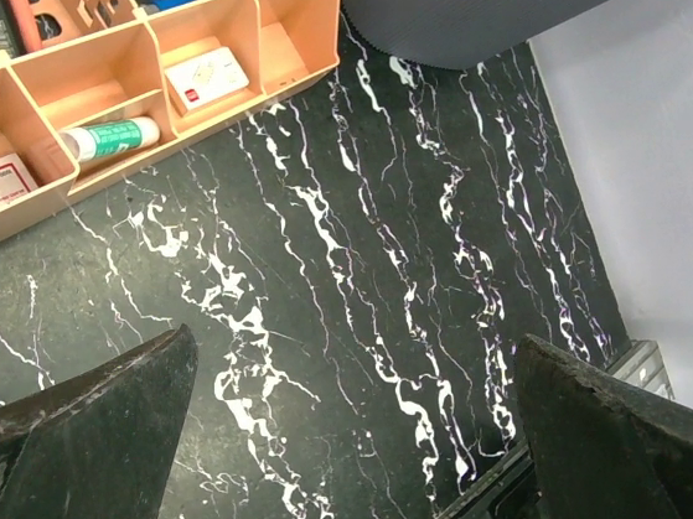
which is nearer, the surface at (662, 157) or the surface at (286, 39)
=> The surface at (286, 39)
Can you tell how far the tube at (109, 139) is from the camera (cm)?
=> 32.1 centimetres
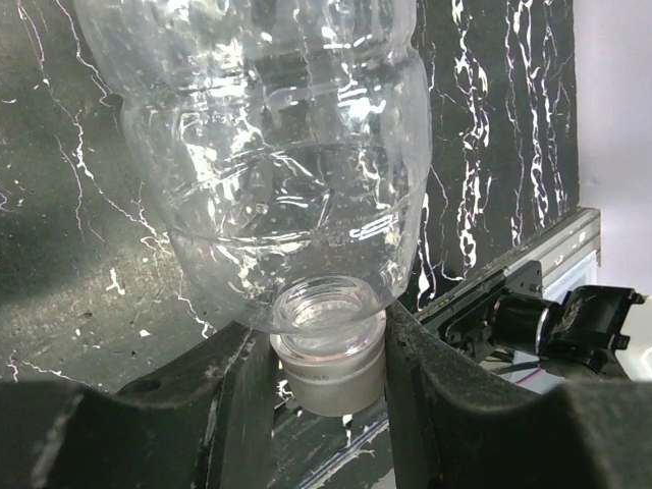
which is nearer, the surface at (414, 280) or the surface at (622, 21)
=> The surface at (414, 280)
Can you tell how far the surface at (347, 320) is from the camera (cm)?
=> 10.7 centimetres
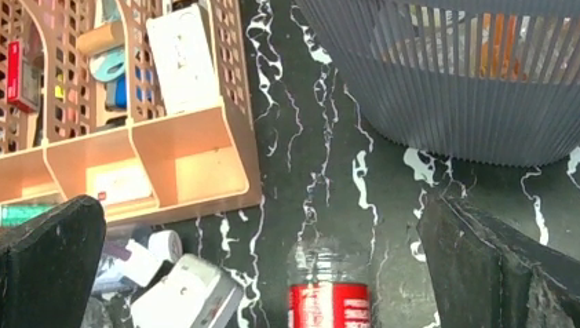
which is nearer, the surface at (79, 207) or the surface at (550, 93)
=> The surface at (79, 207)
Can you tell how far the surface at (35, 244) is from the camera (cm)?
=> 11.0 centimetres
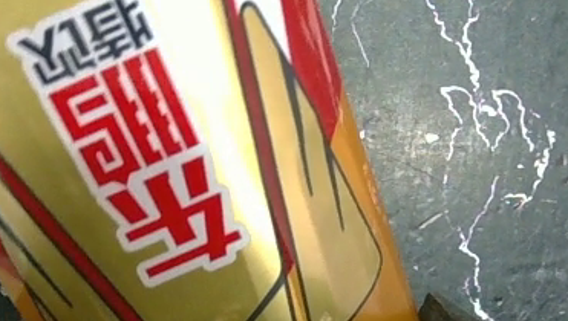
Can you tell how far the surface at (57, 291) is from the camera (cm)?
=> 9.2 centimetres
